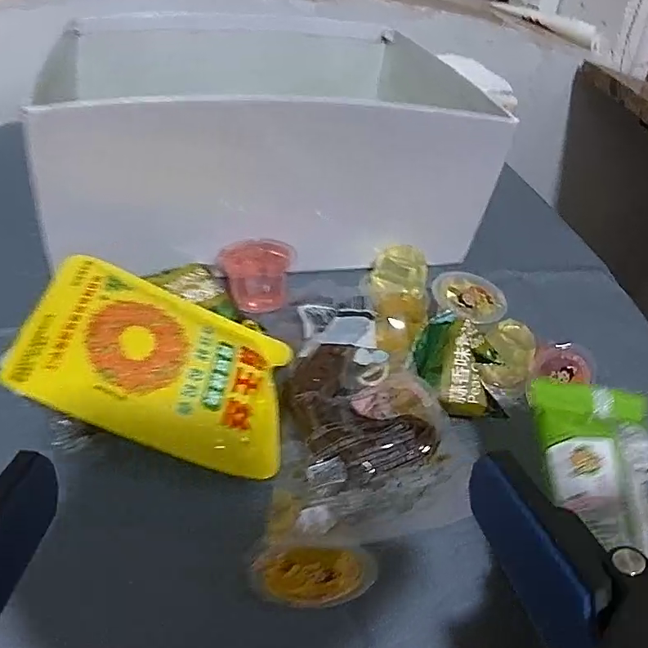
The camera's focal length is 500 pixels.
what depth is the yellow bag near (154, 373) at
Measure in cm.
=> 22.1 cm
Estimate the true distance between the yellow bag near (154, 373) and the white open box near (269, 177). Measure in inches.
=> 4.8 in
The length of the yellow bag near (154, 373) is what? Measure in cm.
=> 12.8 cm
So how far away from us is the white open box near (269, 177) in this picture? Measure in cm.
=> 26.7 cm
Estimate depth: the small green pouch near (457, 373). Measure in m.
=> 0.243 m
